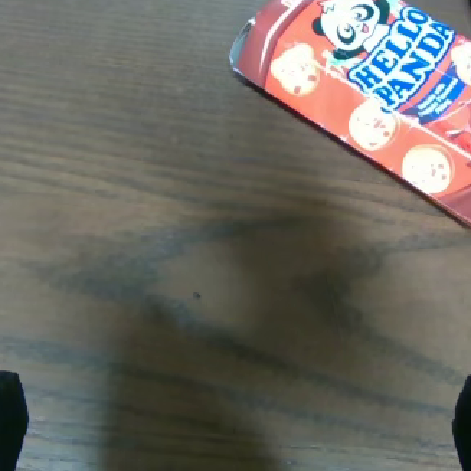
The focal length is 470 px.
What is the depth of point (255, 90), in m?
0.242
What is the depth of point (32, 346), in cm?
19.2
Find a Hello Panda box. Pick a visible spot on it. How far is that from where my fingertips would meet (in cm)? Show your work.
Where the fingertips would meet: pixel (233, 399), depth ~ 9.5 cm
Hello Panda box: pixel (450, 117), depth ~ 19.5 cm
Ahead = object depth - fingertip depth = 19.5 - 9.5 = 10.0 cm
Right of the fingertips ~ 9.0 cm
Down from the fingertips ~ -8.2 cm
Straight-line distance = sqrt(ahead**2 + right**2 + down**2) = sqrt(10.0**2 + 9.0**2 + (-8.2)**2) = 15.8 cm
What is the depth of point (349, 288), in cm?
20.6
